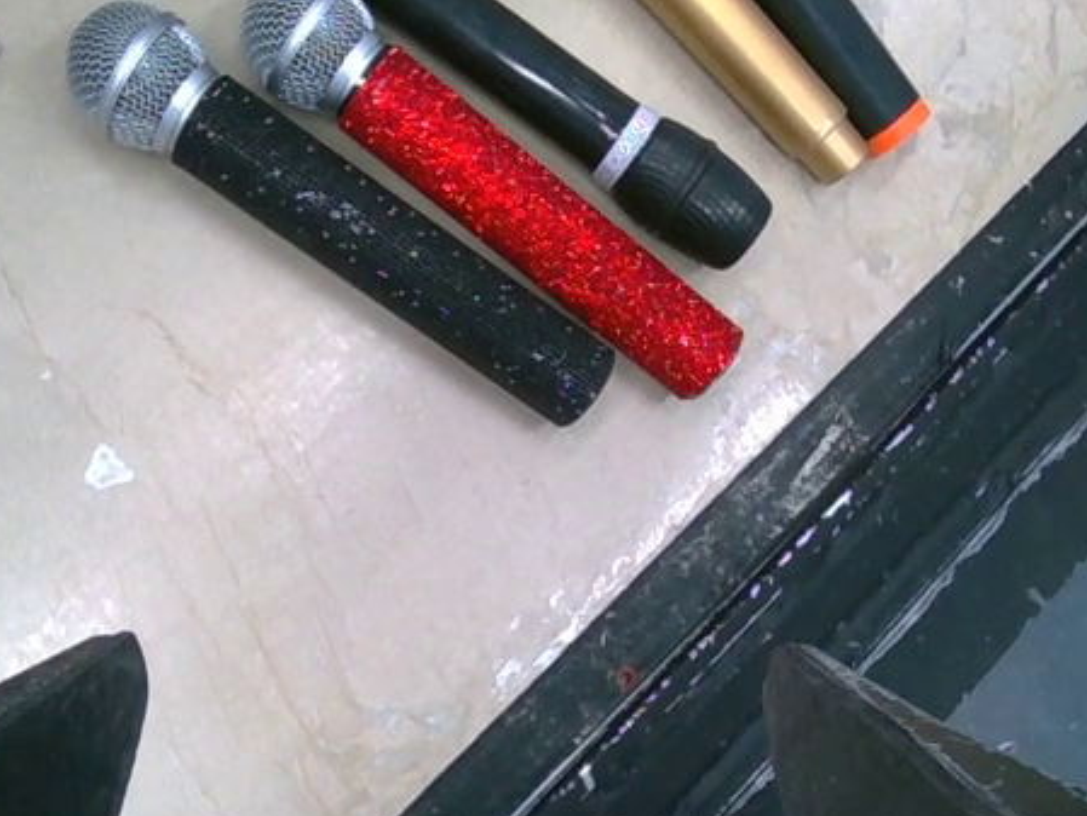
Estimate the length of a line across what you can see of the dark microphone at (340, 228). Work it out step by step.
Real span ≈ 23.0 cm
Endpoints: (77, 27), (581, 413)
Span in the image = √((581 - 77)² + (413 - 27)²) = 635 px
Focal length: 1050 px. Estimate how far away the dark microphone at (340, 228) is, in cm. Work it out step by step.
Depth = focal length · real span / span in the image = 1050 · 23.0 / 635 = 38.0 cm
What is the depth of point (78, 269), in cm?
40.0
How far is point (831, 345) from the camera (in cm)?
48.4
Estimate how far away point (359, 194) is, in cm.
39.1
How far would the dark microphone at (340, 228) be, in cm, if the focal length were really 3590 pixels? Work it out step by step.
Depth = focal length · real span / span in the image = 3590 · 23.0 / 635 = 130.0 cm
